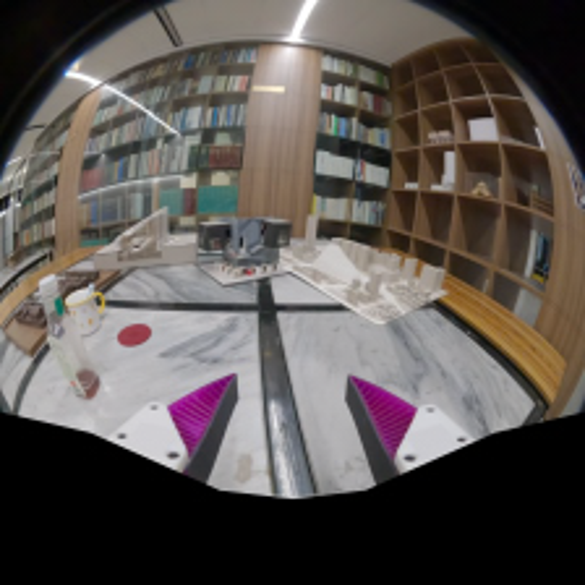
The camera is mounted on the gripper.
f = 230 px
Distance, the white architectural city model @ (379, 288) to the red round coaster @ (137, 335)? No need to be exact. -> ~79 centimetres
